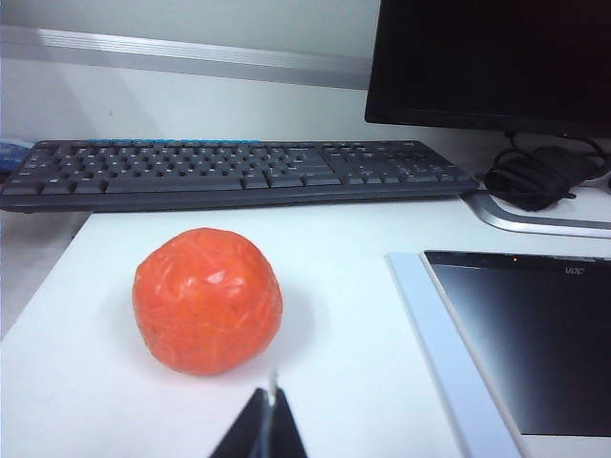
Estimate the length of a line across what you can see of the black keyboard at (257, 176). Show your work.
Actual span ≈ 43.2 cm
Endpoints: (10, 176), (470, 176)
Span in pixels = 470 - 10 = 460 px
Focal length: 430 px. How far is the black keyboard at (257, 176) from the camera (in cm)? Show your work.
Depth = focal length * actual span / span in pixels = 430 * 43.2 / 460 = 40.4 cm
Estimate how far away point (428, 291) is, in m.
0.308
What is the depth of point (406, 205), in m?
0.439
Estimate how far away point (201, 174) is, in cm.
40.7
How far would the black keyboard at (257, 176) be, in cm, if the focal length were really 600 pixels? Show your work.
Depth = focal length * actual span / span in pixels = 600 * 43.2 / 460 = 56.3 cm
